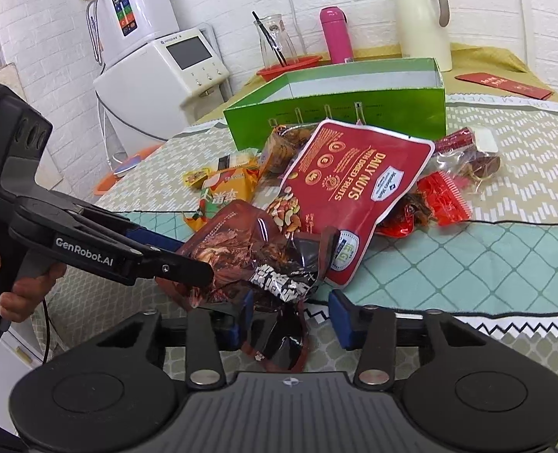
Measured from the camera, the spot at pixel (508, 74) is 45.3 centimetres away.
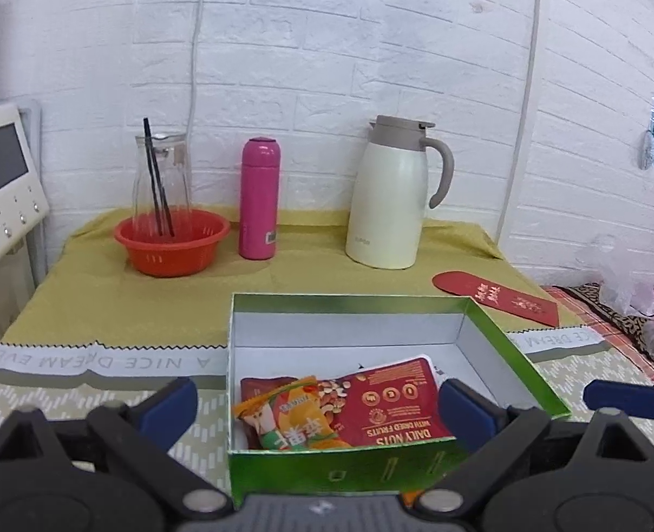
Measured from the camera, the spot at pixel (455, 273) is 71.2 centimetres away.
